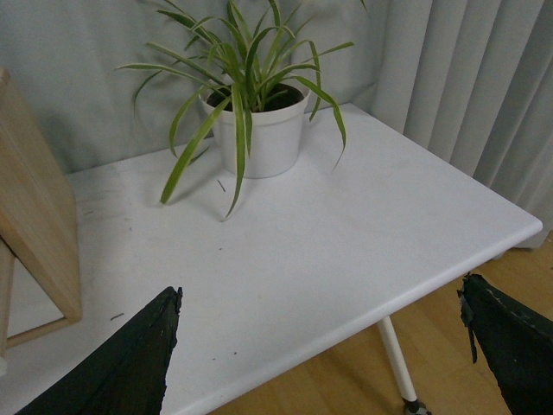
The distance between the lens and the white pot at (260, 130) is 51.7 centimeters.
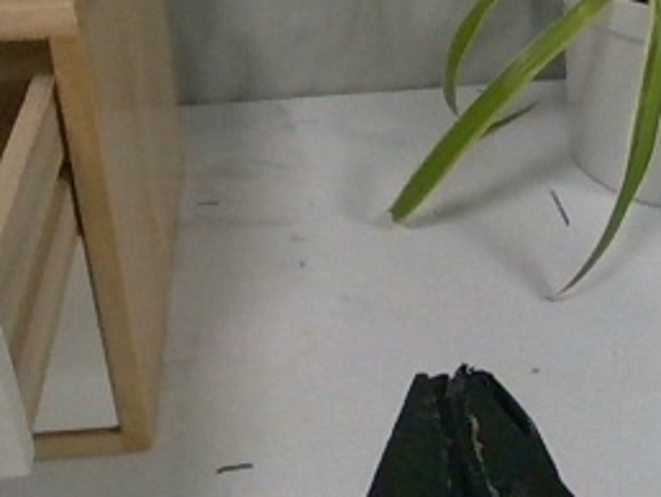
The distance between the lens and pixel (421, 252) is 56.8 centimeters.
